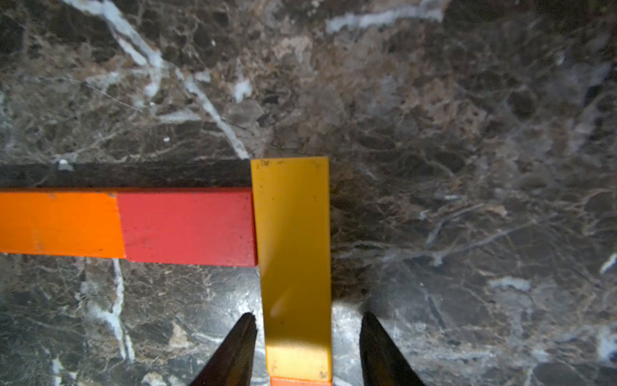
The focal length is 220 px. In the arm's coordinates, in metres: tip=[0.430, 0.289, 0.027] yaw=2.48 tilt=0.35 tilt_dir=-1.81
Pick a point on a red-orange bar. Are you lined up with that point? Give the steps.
Red-orange bar: at (187, 227)
Spot straight below the gripper: (306, 321)
Offset right in the image ~ -0.050 m
Offset up in the image ~ 0.040 m
Image right, in the arm's axes = (cos(yaw), sin(yaw)) = (cos(2.48), sin(2.48)) = (-0.789, 0.614)
Image up, in the arm's axes = (-sin(yaw), cos(yaw)) = (-0.614, -0.789)
Move = offset right * image right + offset up * image up = -0.050 * (-0.789, 0.614) + 0.040 * (-0.614, -0.789) = (0.015, -0.062) m
New position = tip + move = (0.430, 0.289) + (0.015, -0.062) = (0.445, 0.227) m
Length of the move = sqrt(0.015**2 + (-0.062)**2) = 0.064 m
Lined up (within 0.02 m)? 0.064 >= 0.02, so no
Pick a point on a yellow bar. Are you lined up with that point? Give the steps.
Yellow bar: at (292, 234)
Spot straight below the gripper: (306, 321)
Offset right in the image ~ -0.005 m
Offset up in the image ~ 0.039 m
Image right, in the arm's axes = (cos(yaw), sin(yaw)) = (cos(2.48), sin(2.48)) = (-0.789, 0.614)
Image up, in the arm's axes = (-sin(yaw), cos(yaw)) = (-0.614, -0.789)
Move = offset right * image right + offset up * image up = -0.005 * (-0.789, 0.614) + 0.039 * (-0.614, -0.789) = (-0.020, -0.034) m
New position = tip + move = (0.430, 0.289) + (-0.020, -0.034) = (0.410, 0.255) m
Length of the move = sqrt((-0.020)**2 + (-0.034)**2) = 0.039 m
Lined up (within 0.02 m)? 0.039 >= 0.02, so no
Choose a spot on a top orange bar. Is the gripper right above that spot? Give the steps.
Top orange bar: at (59, 222)
Spot straight below the gripper: (306, 321)
Offset right in the image ~ -0.114 m
Offset up in the image ~ 0.038 m
Image right, in the arm's axes = (cos(yaw), sin(yaw)) = (cos(2.48), sin(2.48)) = (-0.789, 0.614)
Image up, in the arm's axes = (-sin(yaw), cos(yaw)) = (-0.614, -0.789)
Move = offset right * image right + offset up * image up = -0.114 * (-0.789, 0.614) + 0.038 * (-0.614, -0.789) = (0.067, -0.100) m
New position = tip + move = (0.430, 0.289) + (0.067, -0.100) = (0.497, 0.189) m
Length of the move = sqrt(0.067**2 + (-0.100)**2) = 0.120 m
Lined up (within 0.02 m)? 0.120 >= 0.02, so no
